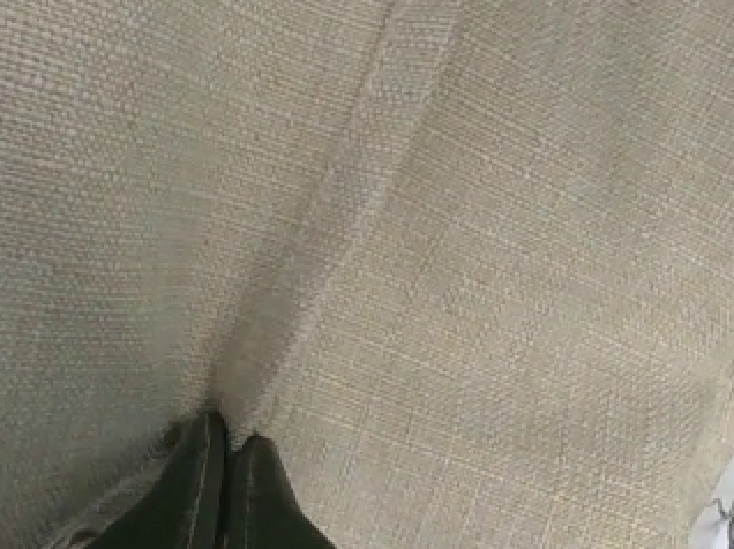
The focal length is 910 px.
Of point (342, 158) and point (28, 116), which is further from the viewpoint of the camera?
point (342, 158)

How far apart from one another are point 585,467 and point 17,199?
0.111 meters

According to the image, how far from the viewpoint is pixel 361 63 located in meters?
0.140

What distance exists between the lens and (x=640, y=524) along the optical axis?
0.173 meters

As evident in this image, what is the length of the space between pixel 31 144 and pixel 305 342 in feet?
0.184

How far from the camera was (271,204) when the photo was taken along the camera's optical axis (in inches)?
5.49

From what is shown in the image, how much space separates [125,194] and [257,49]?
0.028 meters

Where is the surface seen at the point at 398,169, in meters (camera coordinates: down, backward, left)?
(-0.017, -0.147, -0.005)

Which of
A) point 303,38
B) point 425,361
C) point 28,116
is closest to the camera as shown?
point 28,116

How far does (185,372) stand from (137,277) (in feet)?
0.063

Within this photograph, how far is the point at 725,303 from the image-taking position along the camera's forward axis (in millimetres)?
173

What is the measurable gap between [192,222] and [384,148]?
34 millimetres

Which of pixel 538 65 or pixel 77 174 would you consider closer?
pixel 77 174

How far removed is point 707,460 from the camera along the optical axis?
0.179m

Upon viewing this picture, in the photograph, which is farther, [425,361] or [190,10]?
[425,361]

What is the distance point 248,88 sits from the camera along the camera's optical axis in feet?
0.430

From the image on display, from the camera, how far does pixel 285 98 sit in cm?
13.5

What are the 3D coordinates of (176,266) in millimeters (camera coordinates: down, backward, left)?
(-1, -131, 28)

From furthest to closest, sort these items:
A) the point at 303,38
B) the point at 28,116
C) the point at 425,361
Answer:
the point at 425,361 > the point at 303,38 > the point at 28,116

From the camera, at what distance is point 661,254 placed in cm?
16.7

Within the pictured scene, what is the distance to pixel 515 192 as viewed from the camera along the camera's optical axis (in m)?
0.155

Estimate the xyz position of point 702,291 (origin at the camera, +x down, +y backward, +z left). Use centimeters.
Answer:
(0.3, -17.1, -6.1)
